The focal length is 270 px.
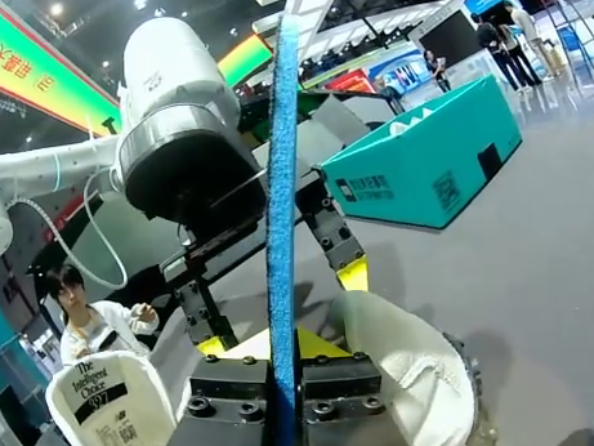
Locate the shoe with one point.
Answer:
(415,379)

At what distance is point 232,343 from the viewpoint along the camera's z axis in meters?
0.169

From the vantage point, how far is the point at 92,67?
12.125 feet

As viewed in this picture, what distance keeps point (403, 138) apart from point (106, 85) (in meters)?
6.710

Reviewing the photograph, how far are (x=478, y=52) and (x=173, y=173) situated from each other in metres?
6.759

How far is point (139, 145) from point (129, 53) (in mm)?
213

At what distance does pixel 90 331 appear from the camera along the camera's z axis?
964mm

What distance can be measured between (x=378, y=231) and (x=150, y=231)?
2.396m

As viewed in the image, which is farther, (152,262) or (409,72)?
(409,72)

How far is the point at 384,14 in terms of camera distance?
5886 millimetres

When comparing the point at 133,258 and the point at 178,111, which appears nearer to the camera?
the point at 178,111

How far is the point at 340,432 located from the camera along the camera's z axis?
0.177 ft

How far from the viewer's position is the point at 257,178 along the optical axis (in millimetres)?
173

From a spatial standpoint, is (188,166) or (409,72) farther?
(409,72)

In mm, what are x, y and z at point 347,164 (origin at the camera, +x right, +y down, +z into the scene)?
(92, -107, 487)

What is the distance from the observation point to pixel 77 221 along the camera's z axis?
2.202m

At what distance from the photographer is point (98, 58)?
11.887ft

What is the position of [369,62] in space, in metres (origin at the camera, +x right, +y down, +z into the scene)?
(1.970, -4.314, 6.273)
